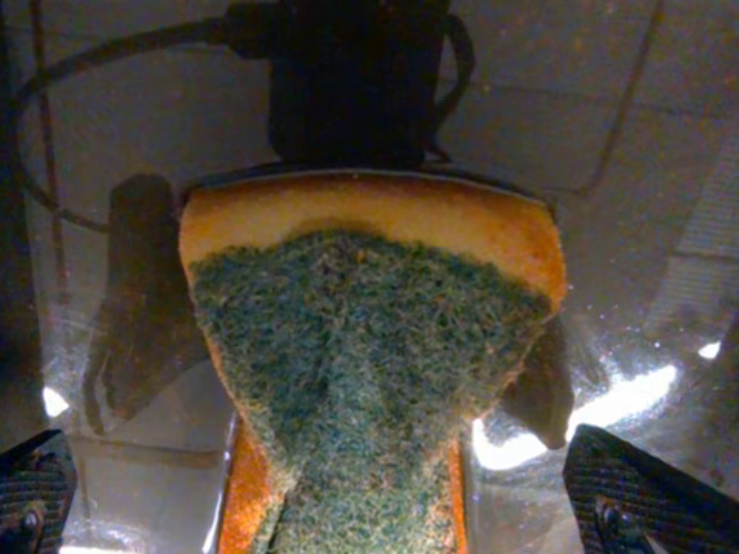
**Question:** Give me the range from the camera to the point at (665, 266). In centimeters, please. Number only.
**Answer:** 9.8

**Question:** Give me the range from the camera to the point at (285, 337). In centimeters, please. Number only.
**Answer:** 7.2

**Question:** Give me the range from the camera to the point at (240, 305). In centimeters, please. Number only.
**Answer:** 7.0

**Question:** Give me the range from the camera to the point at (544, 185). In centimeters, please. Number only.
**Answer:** 9.0

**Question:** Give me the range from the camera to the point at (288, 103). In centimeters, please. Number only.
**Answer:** 8.1

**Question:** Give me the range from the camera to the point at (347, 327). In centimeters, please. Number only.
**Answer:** 7.1

